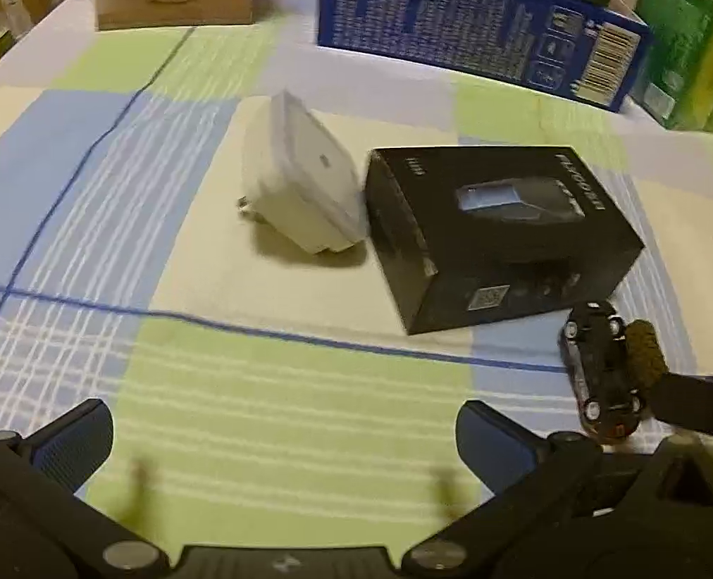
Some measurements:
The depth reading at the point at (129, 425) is 7 inches.
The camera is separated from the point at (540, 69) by 16 inches.
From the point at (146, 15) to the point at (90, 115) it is 5 inches.
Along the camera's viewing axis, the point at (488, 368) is 9 inches out.
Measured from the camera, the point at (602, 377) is 8 inches away.
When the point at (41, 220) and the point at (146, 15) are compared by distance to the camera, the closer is the point at (41, 220).
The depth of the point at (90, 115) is 11 inches.
